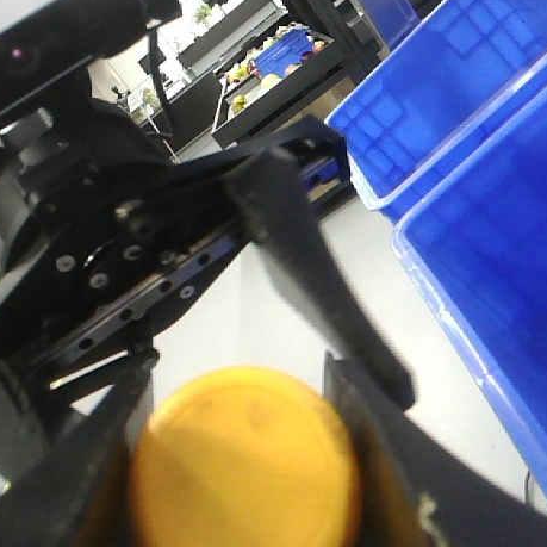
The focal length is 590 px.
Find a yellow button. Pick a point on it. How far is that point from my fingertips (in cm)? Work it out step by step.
Where the fingertips would meet: at (242, 408), depth ≈ 11.7 cm
Yellow button: at (246, 462), depth ≈ 8.9 cm
Forward = object depth − fingertip depth = 8.9 − 11.7 = -2.8 cm
Right of the fingertips ≈ 0.0 cm
Down from the fingertips ≈ 0.0 cm
Total distance = √(forward² + right² + down²) = √((-2.8)² + 0.0² + 0.0²) = 2.8 cm
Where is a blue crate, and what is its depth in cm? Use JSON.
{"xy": [505, 31], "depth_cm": 85.9}
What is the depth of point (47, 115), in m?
0.19
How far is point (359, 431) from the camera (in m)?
0.09
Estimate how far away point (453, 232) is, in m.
0.49
